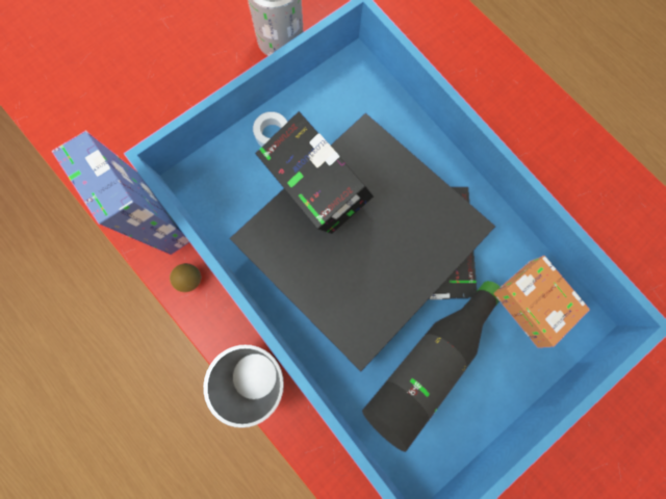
In three-dimensional space, how far apart are the spot at (x=443, y=449) and the bottle seen at (x=430, y=371)? [cm] Roughly is fine. Reply in plain English.
roughly 17cm

Along the viewing direction, how far away is the bottle seen at (x=430, y=371)? [cm] Roughly is fine. Reply in plain English.
The camera is 42cm from the bottle seen at (x=430, y=371).

Between the box seen at (x=313, y=175) and the ball seen at (x=185, y=278), which is at greater depth? Reply in plain English.
The ball is deeper.

What is the distance between the camera and the spot at (x=87, y=285)? [cm] Roughly is fine. Reply in plain English.
Looks like 133cm.

